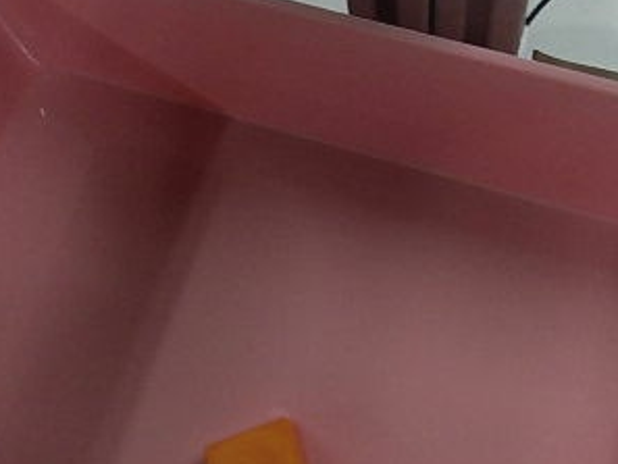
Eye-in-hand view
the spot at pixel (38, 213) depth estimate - 40 cm
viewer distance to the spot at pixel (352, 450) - 36 cm
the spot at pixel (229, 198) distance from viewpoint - 39 cm
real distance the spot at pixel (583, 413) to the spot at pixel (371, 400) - 8 cm
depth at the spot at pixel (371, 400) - 36 cm
